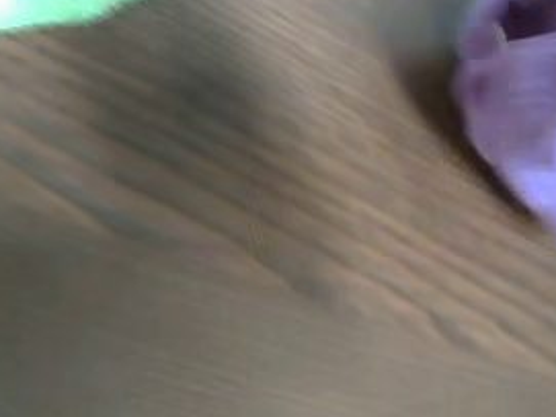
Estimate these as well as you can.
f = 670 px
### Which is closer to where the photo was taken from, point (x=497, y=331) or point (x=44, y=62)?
point (x=44, y=62)

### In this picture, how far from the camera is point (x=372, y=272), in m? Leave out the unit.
0.320

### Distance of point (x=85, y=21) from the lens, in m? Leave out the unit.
0.278

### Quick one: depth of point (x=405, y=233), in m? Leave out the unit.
0.336

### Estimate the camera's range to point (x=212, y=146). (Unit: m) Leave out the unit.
0.294

